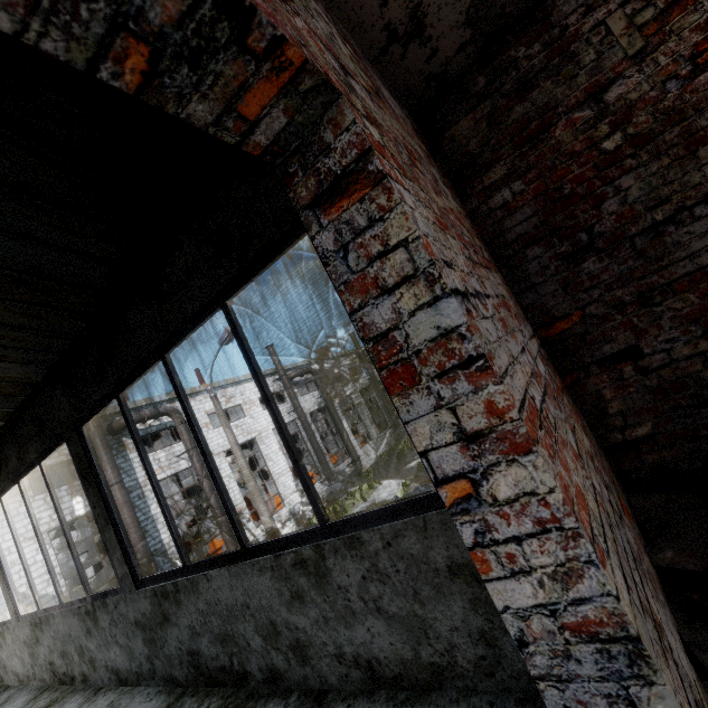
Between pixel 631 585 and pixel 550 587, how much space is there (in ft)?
1.11

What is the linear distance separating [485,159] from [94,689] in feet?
19.8

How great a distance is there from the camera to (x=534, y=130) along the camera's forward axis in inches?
98.3

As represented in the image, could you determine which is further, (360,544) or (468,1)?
(468,1)

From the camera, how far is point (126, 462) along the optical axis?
18.0 metres

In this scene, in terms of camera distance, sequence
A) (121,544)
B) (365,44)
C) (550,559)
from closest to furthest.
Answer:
(550,559) < (365,44) < (121,544)

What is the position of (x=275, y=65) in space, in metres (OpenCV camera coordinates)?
(-0.19, -0.70, 0.86)

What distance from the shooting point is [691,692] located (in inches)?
40.3

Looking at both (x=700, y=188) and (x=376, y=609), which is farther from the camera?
(x=700, y=188)

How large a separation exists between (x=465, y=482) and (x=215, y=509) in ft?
69.8

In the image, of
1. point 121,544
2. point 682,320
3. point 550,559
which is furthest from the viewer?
point 121,544

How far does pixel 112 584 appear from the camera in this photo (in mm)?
27369

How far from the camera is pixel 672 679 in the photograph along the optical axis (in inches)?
35.8

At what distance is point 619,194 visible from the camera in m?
2.32

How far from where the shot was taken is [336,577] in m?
1.93

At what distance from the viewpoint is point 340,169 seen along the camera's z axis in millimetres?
1058

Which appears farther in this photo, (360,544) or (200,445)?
(200,445)

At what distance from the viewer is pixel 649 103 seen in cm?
219

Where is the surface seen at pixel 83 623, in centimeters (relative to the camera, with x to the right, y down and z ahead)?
(-271, 270, 359)

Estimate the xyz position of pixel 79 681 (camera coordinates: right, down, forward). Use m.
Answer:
(-2.91, 3.49, 3.82)

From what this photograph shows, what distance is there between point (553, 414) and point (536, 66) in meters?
2.48

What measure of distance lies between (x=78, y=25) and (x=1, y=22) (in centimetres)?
11

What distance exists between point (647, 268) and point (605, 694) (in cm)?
234
